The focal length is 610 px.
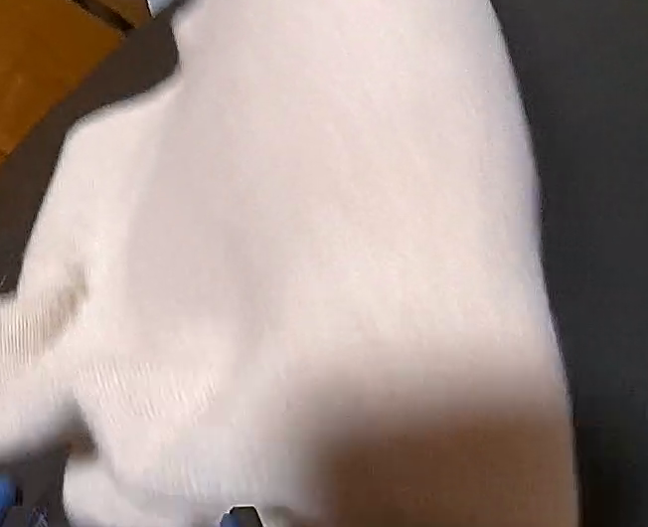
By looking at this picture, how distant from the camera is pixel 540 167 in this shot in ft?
0.575

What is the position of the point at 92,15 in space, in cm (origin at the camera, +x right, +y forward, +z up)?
(-48.3, 124.7, 58.5)

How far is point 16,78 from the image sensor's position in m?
1.074

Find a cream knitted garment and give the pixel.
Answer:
(303, 261)

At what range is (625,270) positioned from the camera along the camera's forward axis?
0.142m

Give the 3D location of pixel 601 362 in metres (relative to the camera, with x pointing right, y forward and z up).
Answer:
(0.069, 0.136, -0.020)

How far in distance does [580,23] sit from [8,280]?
450mm

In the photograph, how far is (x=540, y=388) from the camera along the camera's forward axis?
121 mm

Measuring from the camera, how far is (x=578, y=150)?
0.549 feet

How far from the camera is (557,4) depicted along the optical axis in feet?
0.656

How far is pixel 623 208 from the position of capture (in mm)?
150

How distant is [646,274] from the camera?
0.138 meters
